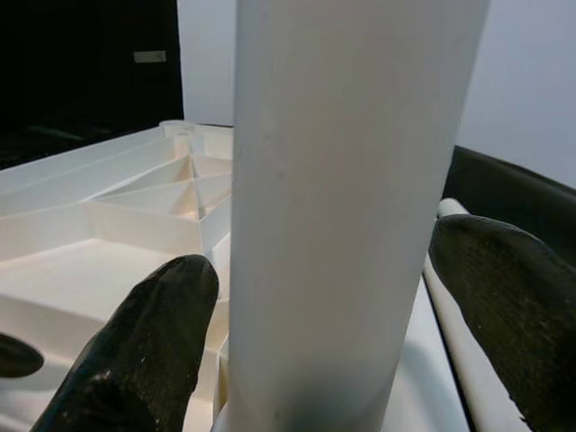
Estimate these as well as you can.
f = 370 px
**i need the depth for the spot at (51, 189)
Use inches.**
About 11.5 inches.

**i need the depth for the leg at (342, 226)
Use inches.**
About 2.2 inches.

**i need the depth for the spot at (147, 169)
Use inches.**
About 16.1 inches.

